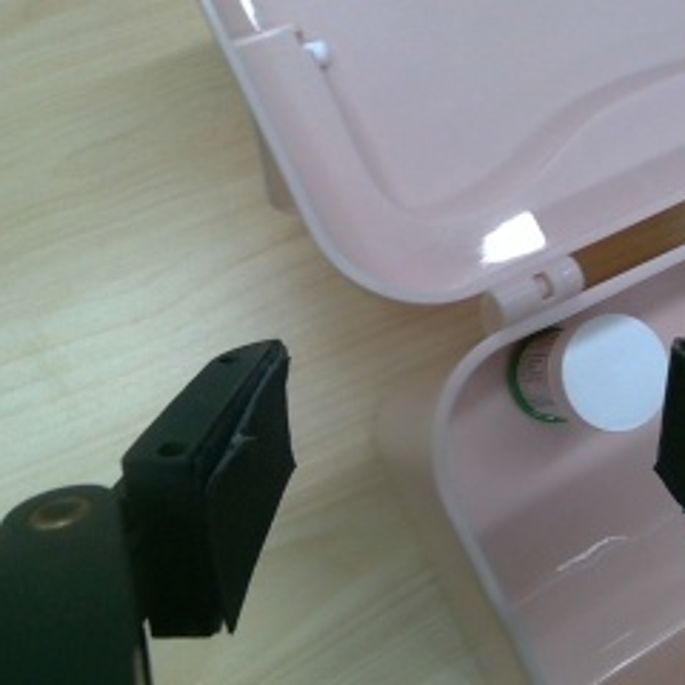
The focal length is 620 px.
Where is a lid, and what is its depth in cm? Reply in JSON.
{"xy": [489, 127], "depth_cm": 16.7}
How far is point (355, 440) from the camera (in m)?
0.246
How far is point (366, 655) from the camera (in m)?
0.237
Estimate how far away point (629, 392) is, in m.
0.207
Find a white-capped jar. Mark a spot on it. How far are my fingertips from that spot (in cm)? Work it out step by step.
Where the fingertips would meet: pixel (469, 383), depth ≈ 11.4 cm
White-capped jar: pixel (586, 366), depth ≈ 20.5 cm
Ahead = object depth - fingertip depth = 20.5 - 11.4 = 9.1 cm
Right of the fingertips ≈ 4.6 cm
Down from the fingertips ≈ 0.0 cm
Total distance = √(ahead² + right² + down²) = √(9.1² + 4.6² + 0.0²) = 10.2 cm
